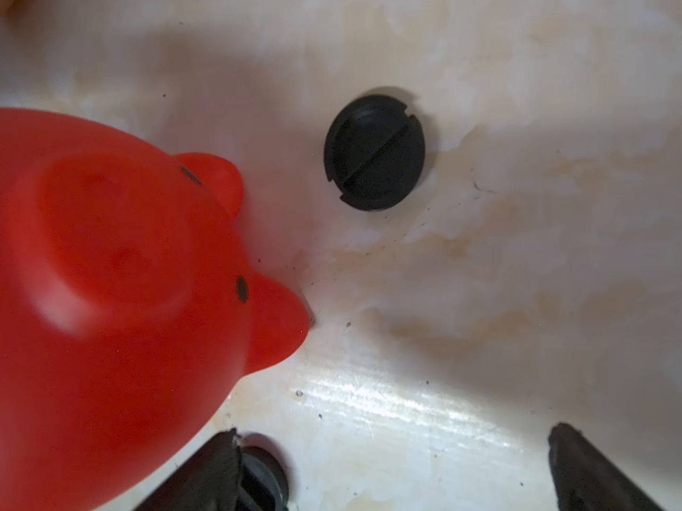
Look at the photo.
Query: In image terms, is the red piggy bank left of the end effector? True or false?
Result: true
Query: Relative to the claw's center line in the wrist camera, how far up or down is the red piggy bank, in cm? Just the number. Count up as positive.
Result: +4.6
